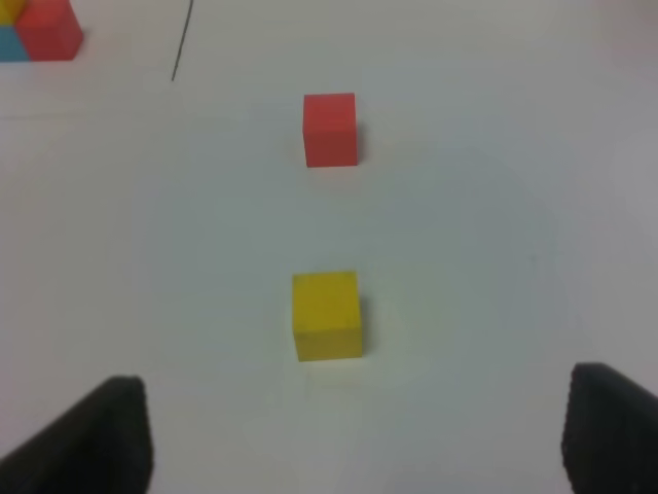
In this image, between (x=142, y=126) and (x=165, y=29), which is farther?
(x=165, y=29)

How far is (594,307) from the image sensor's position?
16.10 inches

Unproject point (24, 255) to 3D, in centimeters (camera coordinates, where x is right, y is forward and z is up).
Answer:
(-22.3, 45.9, -0.6)

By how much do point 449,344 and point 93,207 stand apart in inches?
11.32

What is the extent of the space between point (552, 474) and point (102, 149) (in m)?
0.413

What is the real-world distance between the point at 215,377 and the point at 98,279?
0.120 m

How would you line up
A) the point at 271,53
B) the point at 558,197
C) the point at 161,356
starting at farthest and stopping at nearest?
the point at 271,53 → the point at 558,197 → the point at 161,356

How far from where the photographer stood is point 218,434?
369 millimetres

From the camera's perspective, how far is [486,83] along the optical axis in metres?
0.554

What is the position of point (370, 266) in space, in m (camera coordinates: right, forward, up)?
(0.028, 0.439, -0.013)

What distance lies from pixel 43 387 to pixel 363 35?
1.373 ft

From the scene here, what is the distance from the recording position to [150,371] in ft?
1.301

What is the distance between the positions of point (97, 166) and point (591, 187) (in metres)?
0.387

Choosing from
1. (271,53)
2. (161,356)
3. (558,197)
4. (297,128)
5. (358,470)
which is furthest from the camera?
(271,53)

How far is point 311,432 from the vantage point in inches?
14.43

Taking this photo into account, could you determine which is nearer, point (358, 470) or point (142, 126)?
point (358, 470)

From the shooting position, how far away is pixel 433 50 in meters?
0.587

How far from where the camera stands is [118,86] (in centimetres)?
57.3

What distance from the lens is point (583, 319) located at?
1.325 feet

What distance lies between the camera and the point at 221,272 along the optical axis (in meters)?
0.442

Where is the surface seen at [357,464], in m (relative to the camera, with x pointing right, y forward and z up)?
(0.015, 0.354, -0.122)

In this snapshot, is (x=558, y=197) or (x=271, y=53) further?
(x=271, y=53)

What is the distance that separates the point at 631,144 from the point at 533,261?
14.8 cm
